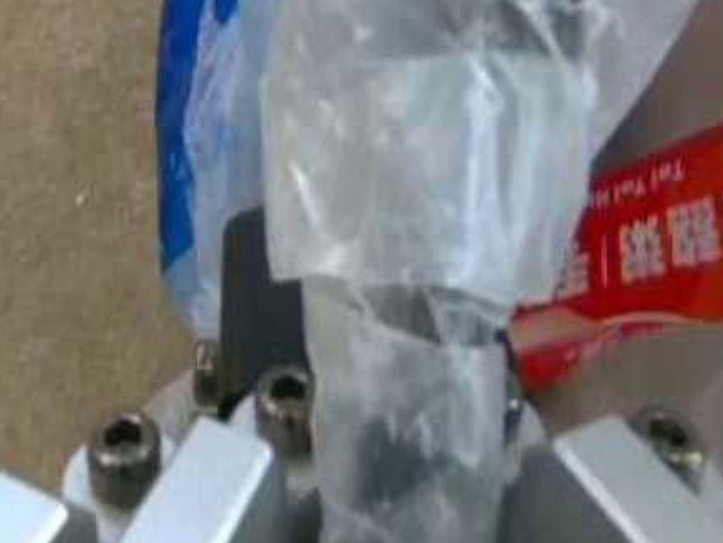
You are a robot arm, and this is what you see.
Point column 127, row 236 — depth?
Answer:
425 mm.
Depth of point column 140, row 152 from the viewer?
Answer:
442 mm.
how far away is point column 53, row 400 from the camera in this shot
Answer:
387 mm.
Estimate how far from the lens point column 412, row 129 is.
Answer:
90 mm.
